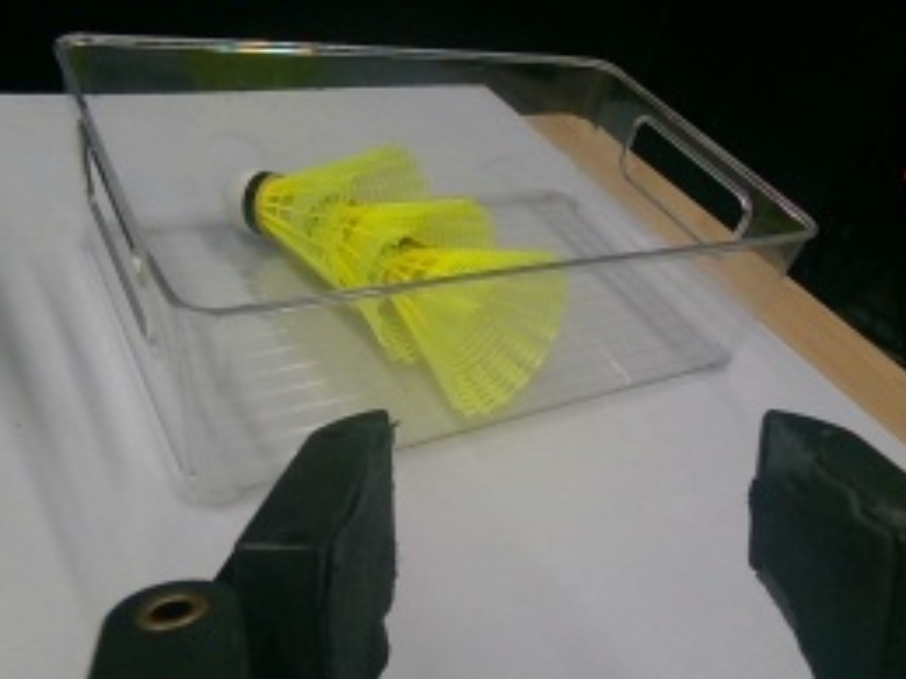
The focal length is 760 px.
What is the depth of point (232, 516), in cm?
23.7
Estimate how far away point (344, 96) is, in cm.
33.7
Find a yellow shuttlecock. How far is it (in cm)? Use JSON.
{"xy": [480, 323], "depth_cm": 24.5}
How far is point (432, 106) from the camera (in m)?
0.366
